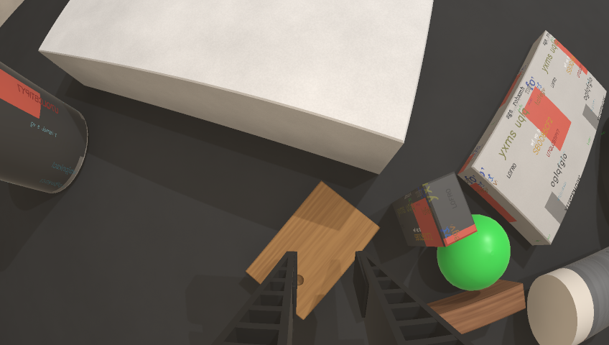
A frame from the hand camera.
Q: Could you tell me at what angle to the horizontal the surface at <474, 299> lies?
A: About 89°.
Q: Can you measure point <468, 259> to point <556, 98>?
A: About 0.14 m.
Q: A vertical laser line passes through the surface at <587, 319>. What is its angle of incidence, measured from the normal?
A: About 4°.
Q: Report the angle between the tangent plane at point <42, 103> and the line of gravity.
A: About 0°.
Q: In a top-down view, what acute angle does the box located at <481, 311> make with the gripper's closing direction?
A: About 11°.
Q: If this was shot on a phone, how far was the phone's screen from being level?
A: About 13°.
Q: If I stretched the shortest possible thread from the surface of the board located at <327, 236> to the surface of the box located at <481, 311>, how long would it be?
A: About 0.05 m.
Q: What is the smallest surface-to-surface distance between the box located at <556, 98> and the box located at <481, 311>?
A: About 0.03 m.
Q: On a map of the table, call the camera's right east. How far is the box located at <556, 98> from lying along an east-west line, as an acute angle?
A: About 49°.
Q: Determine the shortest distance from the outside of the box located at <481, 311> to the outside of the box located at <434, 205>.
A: About 0.04 m.
